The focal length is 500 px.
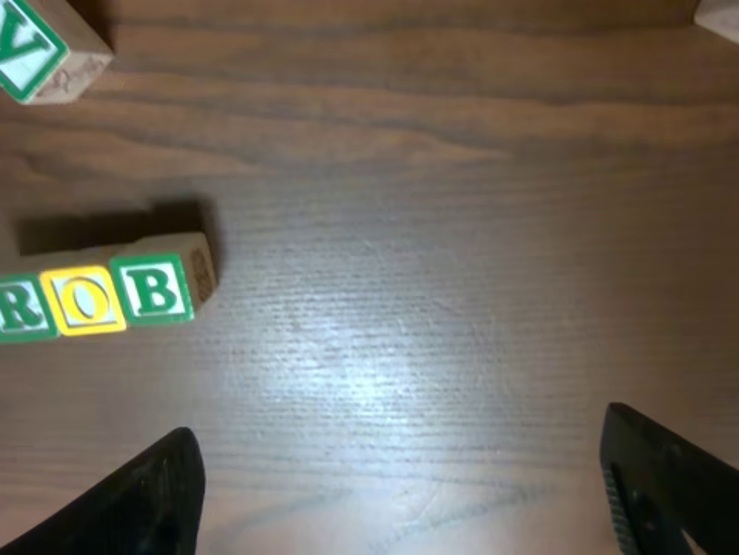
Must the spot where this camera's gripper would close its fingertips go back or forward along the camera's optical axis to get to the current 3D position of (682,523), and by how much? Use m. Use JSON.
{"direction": "back", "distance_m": 0.026}

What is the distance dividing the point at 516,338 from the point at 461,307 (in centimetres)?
3.2

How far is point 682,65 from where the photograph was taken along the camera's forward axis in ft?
0.632

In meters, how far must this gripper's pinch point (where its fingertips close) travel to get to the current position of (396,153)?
0.145

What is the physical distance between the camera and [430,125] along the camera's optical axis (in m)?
0.206

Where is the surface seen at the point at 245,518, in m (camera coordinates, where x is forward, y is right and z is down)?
(0.289, -0.071, 0.139)

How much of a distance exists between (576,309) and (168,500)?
200 millimetres

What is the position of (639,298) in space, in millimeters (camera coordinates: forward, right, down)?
(228, 126, 10)

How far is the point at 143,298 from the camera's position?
0.208m

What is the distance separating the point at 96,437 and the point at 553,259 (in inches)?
10.01

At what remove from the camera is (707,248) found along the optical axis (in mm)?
218

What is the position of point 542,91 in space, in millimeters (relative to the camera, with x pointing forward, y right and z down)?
(199, 70, -75)

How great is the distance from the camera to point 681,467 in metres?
0.068

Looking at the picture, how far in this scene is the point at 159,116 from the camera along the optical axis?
211mm

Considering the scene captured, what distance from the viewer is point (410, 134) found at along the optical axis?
0.208m

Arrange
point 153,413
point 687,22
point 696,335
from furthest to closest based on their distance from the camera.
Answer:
point 153,413 > point 696,335 > point 687,22

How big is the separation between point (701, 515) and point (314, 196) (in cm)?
18.2

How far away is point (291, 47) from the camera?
0.199 meters

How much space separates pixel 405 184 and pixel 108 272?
0.127 metres

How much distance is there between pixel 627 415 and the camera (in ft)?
0.276

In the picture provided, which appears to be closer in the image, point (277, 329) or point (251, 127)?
point (251, 127)

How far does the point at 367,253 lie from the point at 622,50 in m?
0.133

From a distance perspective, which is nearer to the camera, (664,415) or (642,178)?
(642,178)

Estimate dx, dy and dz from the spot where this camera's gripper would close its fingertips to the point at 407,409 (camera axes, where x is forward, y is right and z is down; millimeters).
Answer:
(162, 17, 33)

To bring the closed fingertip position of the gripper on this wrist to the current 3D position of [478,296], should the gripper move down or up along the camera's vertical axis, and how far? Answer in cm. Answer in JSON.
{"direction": "up", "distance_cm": 2.5}

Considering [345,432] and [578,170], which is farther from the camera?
[345,432]

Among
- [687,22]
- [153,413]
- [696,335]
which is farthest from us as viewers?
[153,413]
